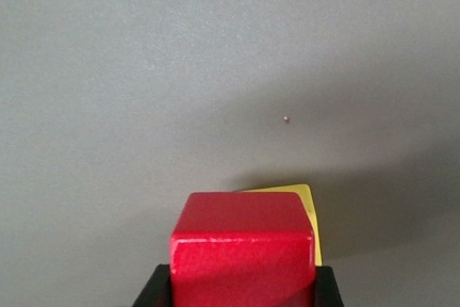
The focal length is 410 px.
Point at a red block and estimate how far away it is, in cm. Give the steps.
Location: (243, 271)
Endpoints: (171, 278), (314, 278)
Size in pixels = 314 - 171 = 143 px
Real size ≈ 5.0 cm
Depth = focal length · real size / size in pixels = 410 · 5.0 / 143 = 14.3 cm
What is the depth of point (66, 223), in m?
0.25
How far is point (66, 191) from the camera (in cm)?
24.4
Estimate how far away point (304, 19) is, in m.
0.23
